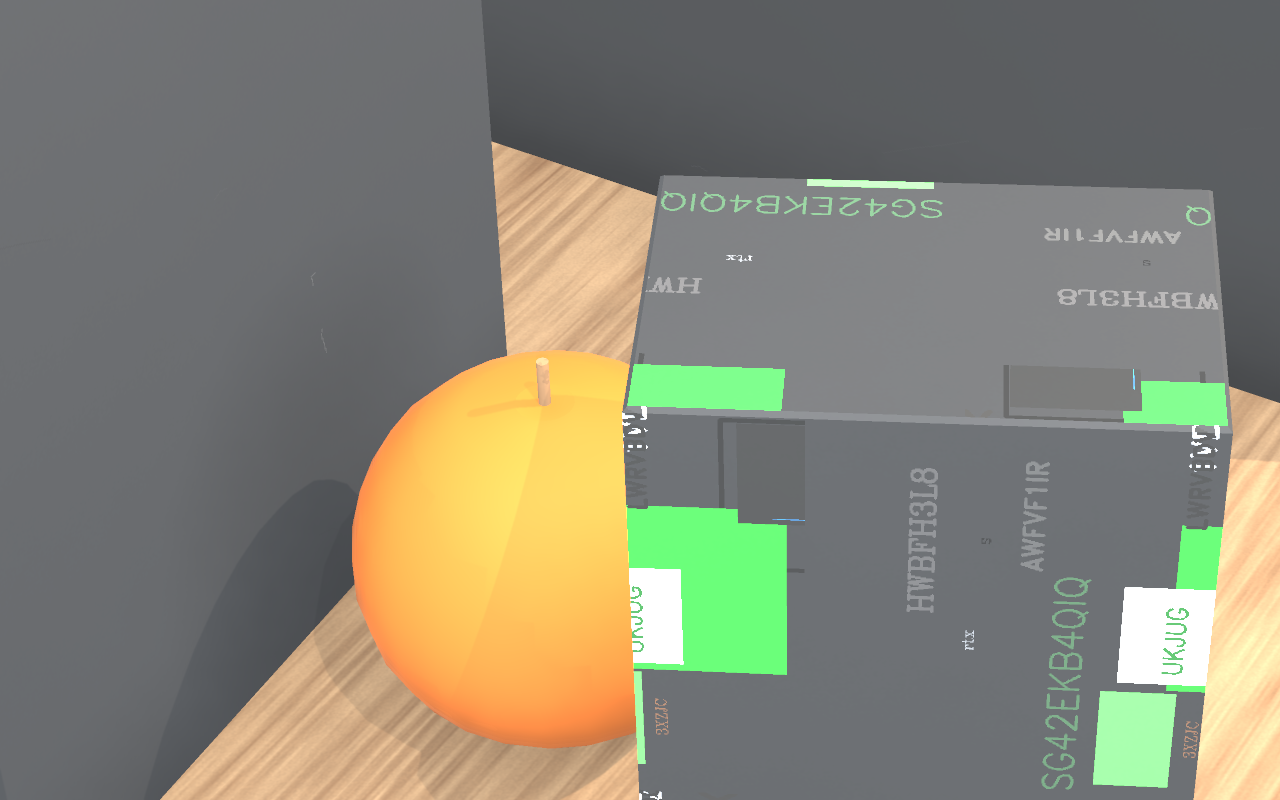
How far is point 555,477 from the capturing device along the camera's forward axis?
61.0 centimetres

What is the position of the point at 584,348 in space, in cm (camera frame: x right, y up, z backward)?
(-1.4, 1.3, -76.5)

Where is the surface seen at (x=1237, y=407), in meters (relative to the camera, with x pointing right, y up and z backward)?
(0.140, -0.002, -0.738)

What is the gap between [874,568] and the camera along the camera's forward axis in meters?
0.497

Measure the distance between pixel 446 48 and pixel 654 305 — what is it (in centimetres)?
18.2

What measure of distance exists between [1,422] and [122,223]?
0.044 m

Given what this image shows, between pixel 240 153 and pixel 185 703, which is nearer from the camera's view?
pixel 240 153

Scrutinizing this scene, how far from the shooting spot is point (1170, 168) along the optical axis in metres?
0.737

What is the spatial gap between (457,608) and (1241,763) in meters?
0.167

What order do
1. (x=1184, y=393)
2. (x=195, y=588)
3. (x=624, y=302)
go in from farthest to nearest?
(x=624, y=302), (x=195, y=588), (x=1184, y=393)

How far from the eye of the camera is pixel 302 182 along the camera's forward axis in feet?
2.069

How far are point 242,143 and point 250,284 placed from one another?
3.2cm

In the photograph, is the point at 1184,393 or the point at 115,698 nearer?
the point at 1184,393

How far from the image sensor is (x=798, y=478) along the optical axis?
487 millimetres

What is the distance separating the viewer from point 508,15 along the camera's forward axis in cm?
82.9

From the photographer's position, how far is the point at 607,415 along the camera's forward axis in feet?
2.041

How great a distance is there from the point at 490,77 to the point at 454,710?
0.863 ft

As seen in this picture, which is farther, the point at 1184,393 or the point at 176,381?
the point at 176,381

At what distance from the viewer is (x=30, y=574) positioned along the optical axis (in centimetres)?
58.2

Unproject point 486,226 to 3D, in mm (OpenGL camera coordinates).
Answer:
(-35, 39, -708)

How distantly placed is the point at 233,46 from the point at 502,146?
9.65 inches

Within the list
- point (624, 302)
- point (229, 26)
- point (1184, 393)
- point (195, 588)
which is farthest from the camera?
point (624, 302)

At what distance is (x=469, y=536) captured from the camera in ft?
2.000
